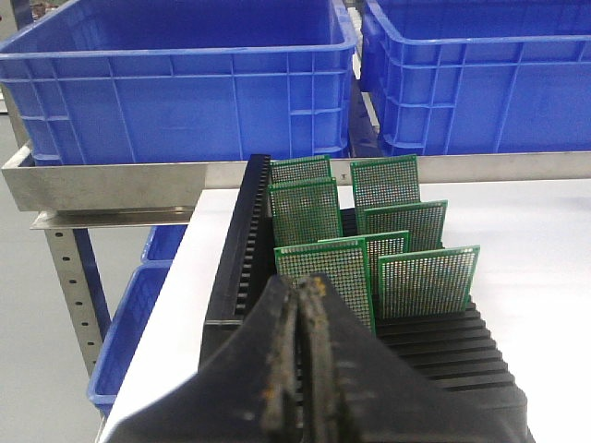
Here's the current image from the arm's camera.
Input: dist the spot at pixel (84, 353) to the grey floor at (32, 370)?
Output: About 21.0 in
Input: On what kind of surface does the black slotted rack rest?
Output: A white tabletop.
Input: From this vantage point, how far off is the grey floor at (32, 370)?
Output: About 50.4 in
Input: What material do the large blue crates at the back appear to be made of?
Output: The large blue crates appear to be made of plastic.
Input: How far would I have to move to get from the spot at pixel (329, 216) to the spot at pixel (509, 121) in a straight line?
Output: About 12.4 in
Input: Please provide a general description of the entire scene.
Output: A black slotted rack holding several thin green panels, which resemble circuit boards, stands on a white surface. Behind it, large blue crates sit beside a silver-coloured horizontal beam, and another blue container is visible lower down on the left. A dark, blurred object, apparently part of the gripper, extends into the view from the bottom.
